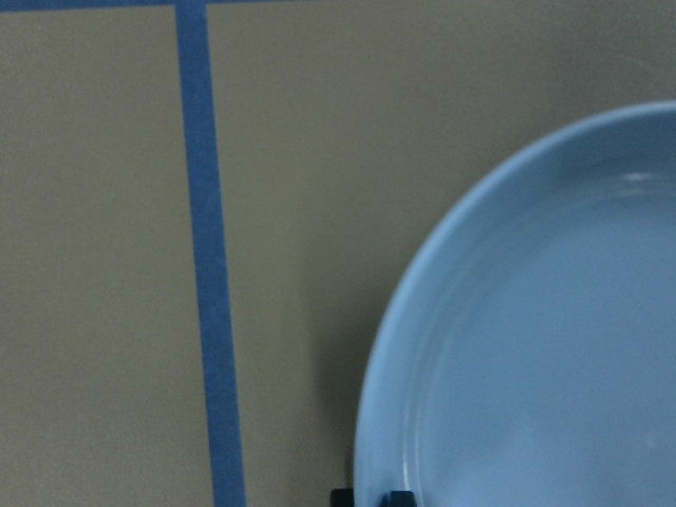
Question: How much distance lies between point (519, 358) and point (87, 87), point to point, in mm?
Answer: 167 millimeters

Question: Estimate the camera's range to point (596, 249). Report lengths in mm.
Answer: 166 millimeters

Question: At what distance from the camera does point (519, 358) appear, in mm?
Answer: 164 millimeters

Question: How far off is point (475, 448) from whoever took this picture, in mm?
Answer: 161 millimeters

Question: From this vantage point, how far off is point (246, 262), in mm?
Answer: 161 millimeters

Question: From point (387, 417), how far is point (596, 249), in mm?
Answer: 90 millimeters

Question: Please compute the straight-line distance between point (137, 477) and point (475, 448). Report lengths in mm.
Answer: 109 millimeters

